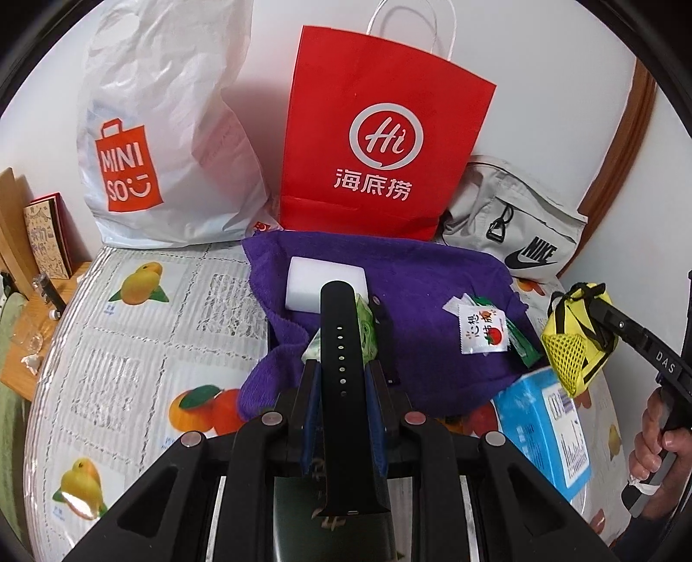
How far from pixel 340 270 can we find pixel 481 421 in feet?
0.732

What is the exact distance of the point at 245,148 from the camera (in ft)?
0.822

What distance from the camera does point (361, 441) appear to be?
0.100 metres

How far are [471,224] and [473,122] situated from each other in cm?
17.2

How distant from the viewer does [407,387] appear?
0.794 ft

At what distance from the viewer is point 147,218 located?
22.1 centimetres

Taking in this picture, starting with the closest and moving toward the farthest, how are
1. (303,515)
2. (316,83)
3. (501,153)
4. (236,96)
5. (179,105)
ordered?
1. (303,515)
2. (179,105)
3. (316,83)
4. (236,96)
5. (501,153)

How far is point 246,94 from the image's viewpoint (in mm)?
280

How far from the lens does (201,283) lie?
0.268 metres

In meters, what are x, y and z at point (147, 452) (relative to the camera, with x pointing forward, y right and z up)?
(0.150, -0.162, -0.126)

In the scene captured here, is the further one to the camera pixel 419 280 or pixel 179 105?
pixel 419 280

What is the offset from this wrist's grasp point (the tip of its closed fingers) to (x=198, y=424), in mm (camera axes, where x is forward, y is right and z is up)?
(50, -118, -68)

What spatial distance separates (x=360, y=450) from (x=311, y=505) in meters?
0.063

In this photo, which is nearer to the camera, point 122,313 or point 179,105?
point 179,105

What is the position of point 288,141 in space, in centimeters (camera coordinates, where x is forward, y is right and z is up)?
(26.1, -6.0, 18.2)

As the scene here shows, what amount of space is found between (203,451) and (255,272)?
0.700 ft

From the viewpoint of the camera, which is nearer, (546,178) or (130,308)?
(130,308)

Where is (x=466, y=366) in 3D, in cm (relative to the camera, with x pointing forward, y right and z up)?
(27.1, 14.1, -7.5)

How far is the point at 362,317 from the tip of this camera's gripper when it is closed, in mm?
107

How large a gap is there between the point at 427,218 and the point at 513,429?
0.291m

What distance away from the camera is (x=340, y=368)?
0.407 ft

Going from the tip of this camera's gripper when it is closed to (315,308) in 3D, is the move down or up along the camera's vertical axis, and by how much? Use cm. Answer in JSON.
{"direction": "up", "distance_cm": 2.7}

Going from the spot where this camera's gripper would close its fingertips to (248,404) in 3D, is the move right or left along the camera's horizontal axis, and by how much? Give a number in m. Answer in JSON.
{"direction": "left", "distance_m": 0.067}

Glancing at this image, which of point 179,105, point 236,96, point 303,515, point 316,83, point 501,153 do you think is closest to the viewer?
point 303,515

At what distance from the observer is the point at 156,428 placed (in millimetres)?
165

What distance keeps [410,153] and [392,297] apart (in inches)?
6.94

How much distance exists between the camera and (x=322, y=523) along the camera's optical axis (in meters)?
0.111
